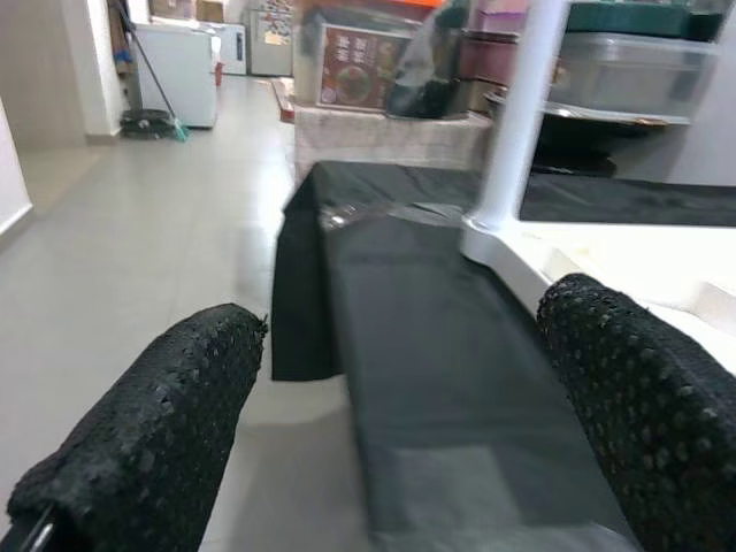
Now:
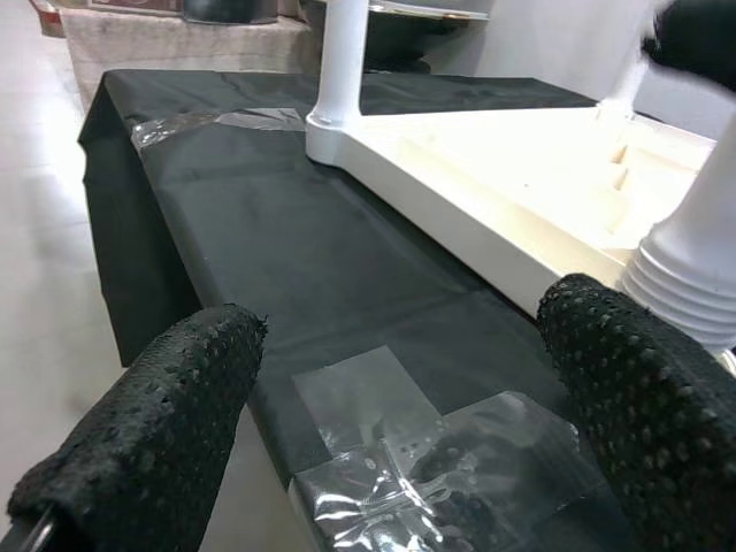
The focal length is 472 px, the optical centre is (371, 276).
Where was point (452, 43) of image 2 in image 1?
[644, 145]
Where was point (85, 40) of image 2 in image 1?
[308, 131]
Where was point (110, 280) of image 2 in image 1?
[284, 326]
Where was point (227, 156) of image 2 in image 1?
[392, 245]
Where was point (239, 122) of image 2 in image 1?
[409, 216]
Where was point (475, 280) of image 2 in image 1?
hidden
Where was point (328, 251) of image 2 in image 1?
[458, 346]
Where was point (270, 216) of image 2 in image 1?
[415, 305]
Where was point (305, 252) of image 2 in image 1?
[437, 343]
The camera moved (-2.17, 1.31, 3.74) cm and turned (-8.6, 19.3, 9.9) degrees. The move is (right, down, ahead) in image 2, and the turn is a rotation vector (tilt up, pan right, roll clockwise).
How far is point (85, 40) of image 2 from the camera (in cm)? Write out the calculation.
Match in image 1: (308, 131)
Lens distortion: small
Without the rotation = (308, 131) rotated by (8.6, -19.3, -9.9) degrees = (84, 56)
Shift in y = 56 - 40 = 16 px
Pixels from centre = 56 - 276 = -220 px
Depth = (focal length · move down - pixels from centre · move ahead) / shift = (472 · 1.31 - (-220) · 3.74) / 16 = (618.32 - (-822.8)) / 16 = 1441.12 / 16 = 90.1 cm
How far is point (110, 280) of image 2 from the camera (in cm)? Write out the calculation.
Match in image 1: (284, 326)
Lens distortion: small
Without the rotation = (284, 326) rotated by (8.6, -19.3, -9.9) degrees = (109, 287)
Shift in y = 287 - 280 = 7 px, too small to triangulate
Estimated depth ≈ 75.7 cm
